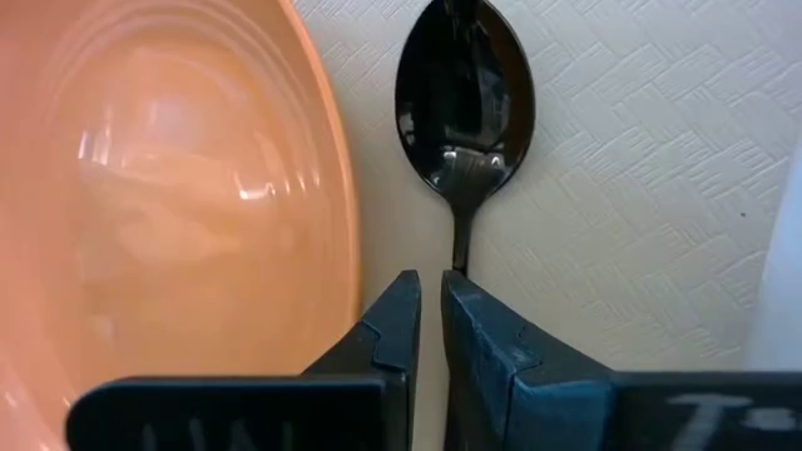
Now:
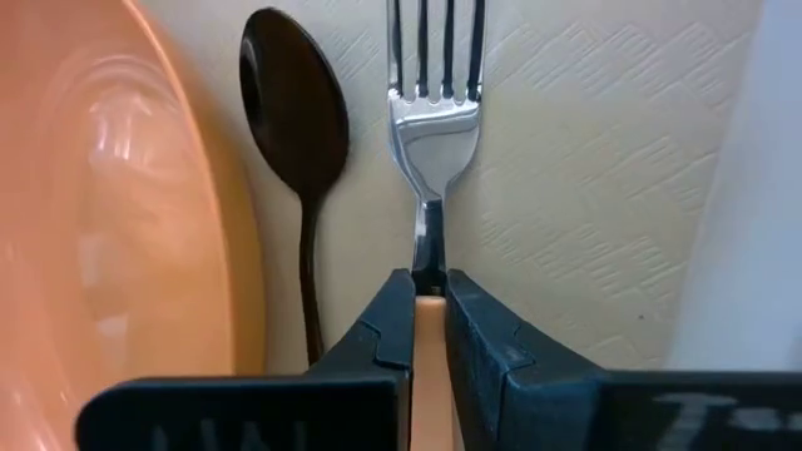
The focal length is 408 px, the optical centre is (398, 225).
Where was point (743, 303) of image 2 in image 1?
out of view
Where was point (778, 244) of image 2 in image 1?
out of view
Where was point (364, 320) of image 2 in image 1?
on the gripper
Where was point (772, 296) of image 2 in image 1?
out of view
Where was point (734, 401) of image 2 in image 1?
on the gripper
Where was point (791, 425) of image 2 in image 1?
on the gripper
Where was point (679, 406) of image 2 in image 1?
on the gripper
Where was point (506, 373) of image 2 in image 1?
on the gripper
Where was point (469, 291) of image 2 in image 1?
on the gripper
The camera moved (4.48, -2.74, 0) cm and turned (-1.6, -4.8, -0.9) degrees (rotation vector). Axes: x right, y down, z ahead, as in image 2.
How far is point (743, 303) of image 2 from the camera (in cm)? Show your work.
In image 1: out of view, so can't triangulate
Depth by eye ~ 7.8 cm
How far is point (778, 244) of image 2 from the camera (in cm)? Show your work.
In image 1: out of view, so can't triangulate
Depth by eye ~ 7.4 cm
